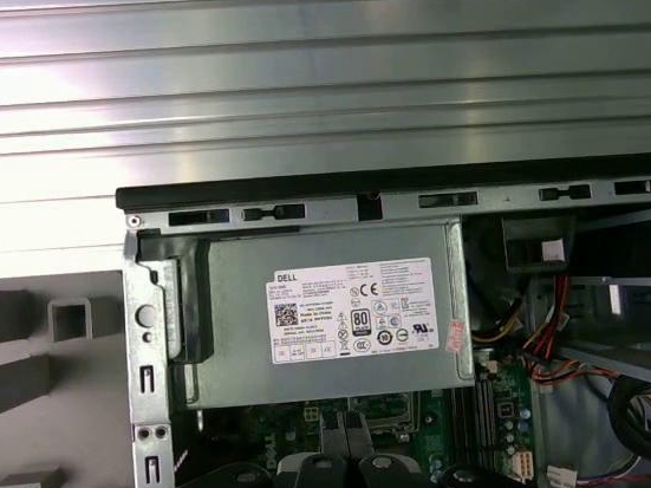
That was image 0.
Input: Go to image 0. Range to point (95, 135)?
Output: About 0.373 meters
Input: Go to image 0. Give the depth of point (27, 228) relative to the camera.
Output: About 0.365 meters
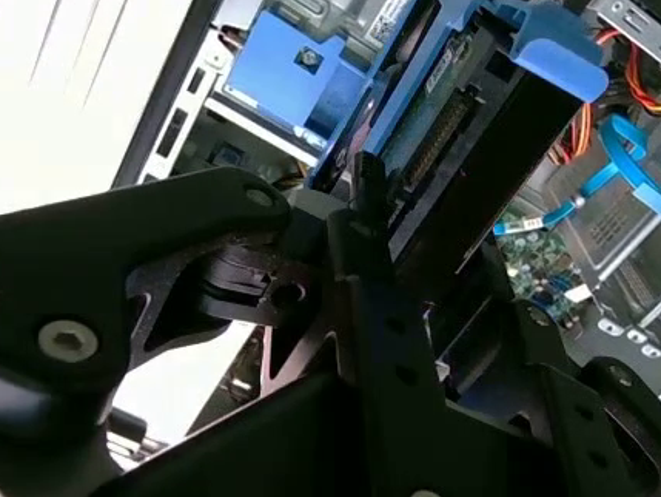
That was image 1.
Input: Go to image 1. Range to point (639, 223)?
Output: About 0.331 meters
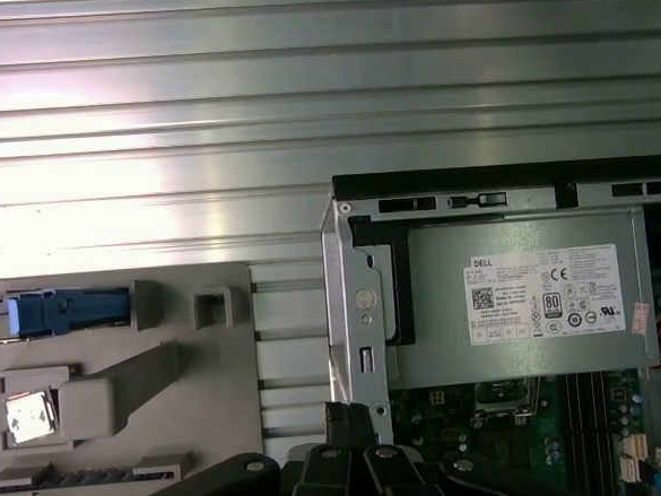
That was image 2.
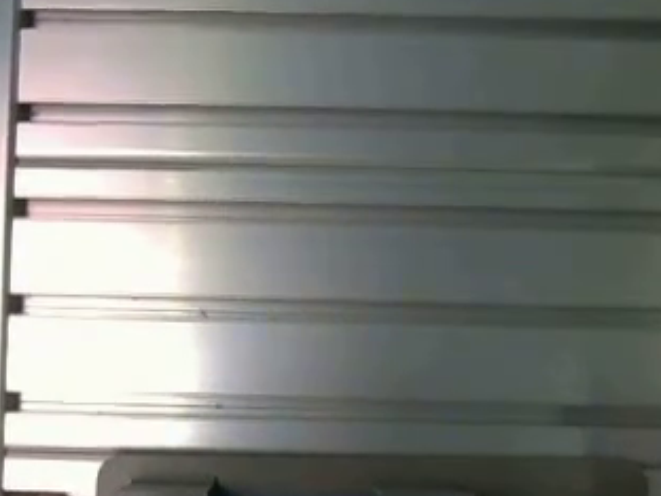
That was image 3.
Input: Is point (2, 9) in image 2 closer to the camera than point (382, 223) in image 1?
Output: No
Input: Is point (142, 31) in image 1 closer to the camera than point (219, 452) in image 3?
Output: No
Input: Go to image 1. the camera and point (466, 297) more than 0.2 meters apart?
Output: No
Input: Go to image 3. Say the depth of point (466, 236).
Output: About 0.348 meters
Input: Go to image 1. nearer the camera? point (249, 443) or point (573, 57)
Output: Point (249, 443)
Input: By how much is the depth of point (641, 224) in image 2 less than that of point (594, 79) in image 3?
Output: 0.140 meters
